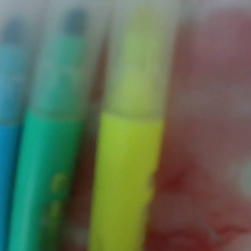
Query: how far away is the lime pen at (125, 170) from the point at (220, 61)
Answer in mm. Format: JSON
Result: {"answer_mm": 36}
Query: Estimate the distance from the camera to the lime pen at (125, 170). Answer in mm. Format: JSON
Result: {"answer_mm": 83}
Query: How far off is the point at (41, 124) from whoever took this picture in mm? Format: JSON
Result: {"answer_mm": 84}
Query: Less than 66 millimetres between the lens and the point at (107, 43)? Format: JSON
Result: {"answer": false}
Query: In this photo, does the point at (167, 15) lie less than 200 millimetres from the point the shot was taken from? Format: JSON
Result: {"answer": true}
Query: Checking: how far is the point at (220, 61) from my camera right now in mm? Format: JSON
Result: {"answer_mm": 86}
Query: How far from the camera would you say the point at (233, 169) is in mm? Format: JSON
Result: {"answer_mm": 92}
